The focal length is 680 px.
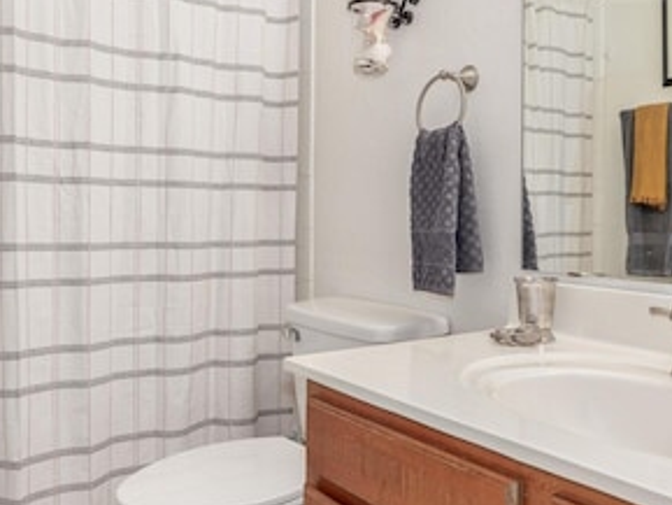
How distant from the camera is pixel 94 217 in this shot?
1711 mm

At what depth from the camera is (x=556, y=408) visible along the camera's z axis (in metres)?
1.10

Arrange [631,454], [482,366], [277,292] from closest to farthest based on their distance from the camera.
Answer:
[631,454], [482,366], [277,292]

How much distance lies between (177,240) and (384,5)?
0.82 metres

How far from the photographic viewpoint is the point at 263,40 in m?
1.96

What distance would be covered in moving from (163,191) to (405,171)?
25.3 inches

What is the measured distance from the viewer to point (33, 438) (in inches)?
65.8

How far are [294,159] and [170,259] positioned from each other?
47 centimetres

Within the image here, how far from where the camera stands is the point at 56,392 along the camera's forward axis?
1701 millimetres

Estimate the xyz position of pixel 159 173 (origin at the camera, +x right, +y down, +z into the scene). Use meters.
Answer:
(-0.46, -0.21, 1.80)

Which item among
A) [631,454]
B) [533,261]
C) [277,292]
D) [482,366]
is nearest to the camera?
[631,454]

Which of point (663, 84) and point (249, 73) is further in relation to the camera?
point (249, 73)

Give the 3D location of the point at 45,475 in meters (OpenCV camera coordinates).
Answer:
(-0.70, 0.53, 1.70)

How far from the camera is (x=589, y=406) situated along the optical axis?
43.4 inches

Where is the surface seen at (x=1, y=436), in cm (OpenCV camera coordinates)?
(-78, 42, 164)

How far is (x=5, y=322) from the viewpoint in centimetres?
161

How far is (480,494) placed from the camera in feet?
2.75

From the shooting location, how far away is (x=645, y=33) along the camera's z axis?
3.99 feet

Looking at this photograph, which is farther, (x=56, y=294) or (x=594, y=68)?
(x=56, y=294)

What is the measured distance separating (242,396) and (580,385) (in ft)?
3.68

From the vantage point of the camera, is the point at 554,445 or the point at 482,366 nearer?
the point at 554,445

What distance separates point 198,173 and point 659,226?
46.0 inches

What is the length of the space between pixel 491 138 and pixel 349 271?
0.60 m
